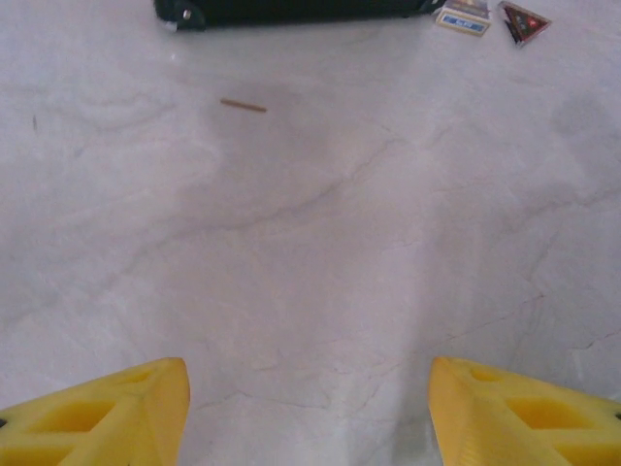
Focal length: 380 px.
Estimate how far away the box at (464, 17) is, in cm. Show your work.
Physical span ~ 5.8 cm
Edge pixels: (438, 17), (489, 17)
Apparent span = 489 - 438 = 51 px
Depth = focal length * physical span / apparent span = 380 * 5.8 / 51 = 43.2 cm
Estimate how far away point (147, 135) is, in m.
0.305
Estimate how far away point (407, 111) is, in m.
0.370
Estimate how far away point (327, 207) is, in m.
0.313
